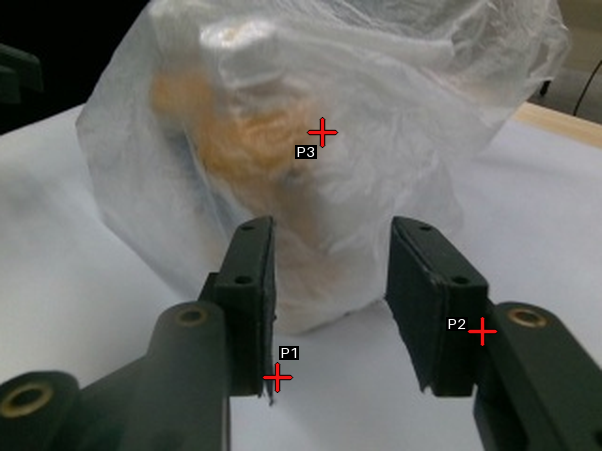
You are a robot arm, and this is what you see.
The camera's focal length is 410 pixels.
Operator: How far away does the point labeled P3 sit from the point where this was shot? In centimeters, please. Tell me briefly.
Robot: The distance between the lens and the point labeled P3 is 15.7 cm.
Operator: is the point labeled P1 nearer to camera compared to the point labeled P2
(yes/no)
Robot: no
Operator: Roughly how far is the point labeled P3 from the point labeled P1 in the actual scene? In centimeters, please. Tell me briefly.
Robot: Between the point labeled P3 and the point labeled P1, the distance is 13.9 cm.
